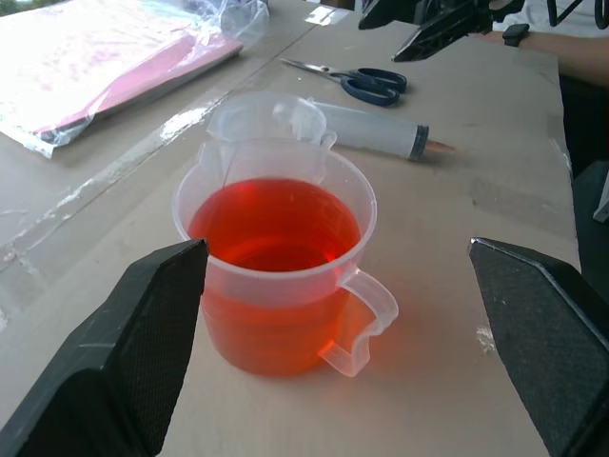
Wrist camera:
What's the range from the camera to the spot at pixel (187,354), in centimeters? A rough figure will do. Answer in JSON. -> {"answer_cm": 8}
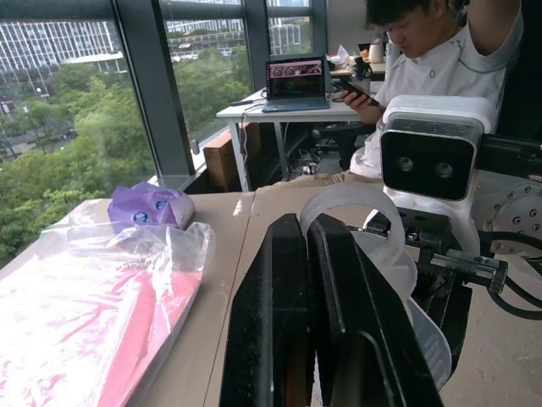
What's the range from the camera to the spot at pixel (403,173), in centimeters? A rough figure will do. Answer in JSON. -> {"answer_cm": 16}
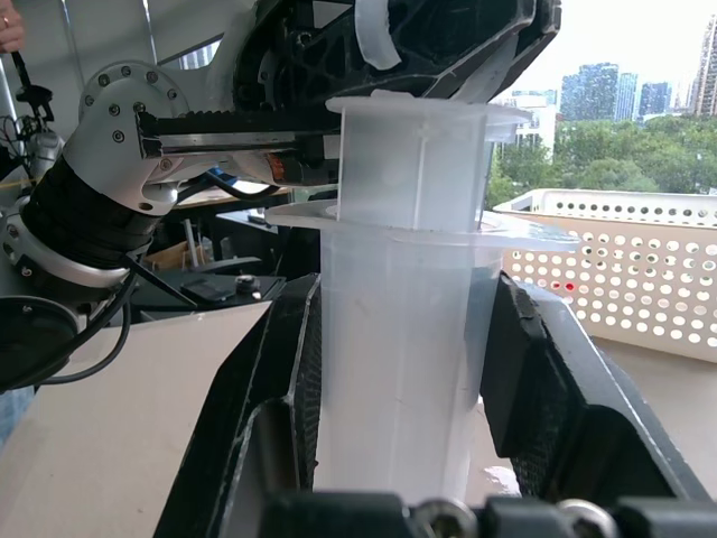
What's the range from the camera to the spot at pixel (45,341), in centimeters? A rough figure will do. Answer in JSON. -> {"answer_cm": 23}
